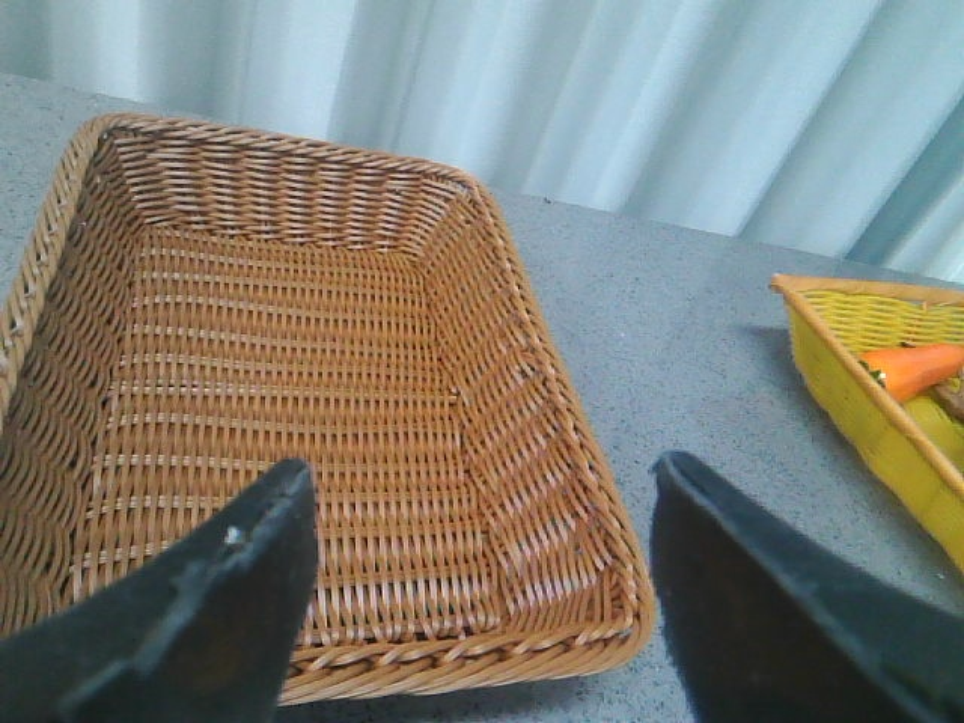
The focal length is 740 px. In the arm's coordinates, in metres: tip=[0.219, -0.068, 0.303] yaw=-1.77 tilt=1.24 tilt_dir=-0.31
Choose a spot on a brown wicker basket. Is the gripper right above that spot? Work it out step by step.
Brown wicker basket: pixel (228, 198)
Spot straight below the gripper: below the picture
Gap right in the picture: about -0.097 m
Gap up in the picture: about 0.322 m
Picture right, in the arm's axes = (cos(yaw), sin(yaw)) = (cos(-1.77), sin(-1.77)) = (-0.198, -0.980)
Picture up, in the arm's axes = (-sin(yaw), cos(yaw)) = (0.980, -0.198)
Move = gap right * picture right + gap up * picture up = -0.097 * (-0.198, -0.980) + 0.322 * (0.980, -0.198) = (0.335, 0.031) m
New position = tip + move = (0.219, -0.068) + (0.335, 0.031) = (0.554, -0.037) m
Length of the move = sqrt(0.335^2 + 0.031^2) = 0.336 m
Lined up (within 0.02 m)? 0.336 >= 0.02, so no
